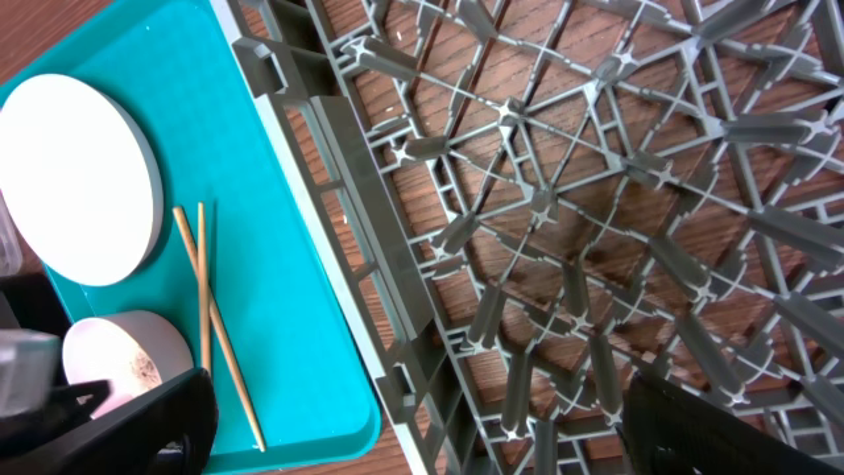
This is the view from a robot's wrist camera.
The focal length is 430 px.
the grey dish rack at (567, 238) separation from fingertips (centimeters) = 21.1
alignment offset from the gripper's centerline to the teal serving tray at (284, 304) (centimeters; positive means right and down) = [-11.5, 13.2]
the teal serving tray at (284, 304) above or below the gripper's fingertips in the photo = above
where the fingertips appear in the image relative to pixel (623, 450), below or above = above
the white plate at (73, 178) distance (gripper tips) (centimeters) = 45.0
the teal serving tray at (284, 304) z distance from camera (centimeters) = 36.2
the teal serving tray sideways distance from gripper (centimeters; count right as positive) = -11.5
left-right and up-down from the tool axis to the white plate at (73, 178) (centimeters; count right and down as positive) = [-32.5, 4.5]
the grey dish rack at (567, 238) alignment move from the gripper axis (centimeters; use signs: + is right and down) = [9.6, 4.6]
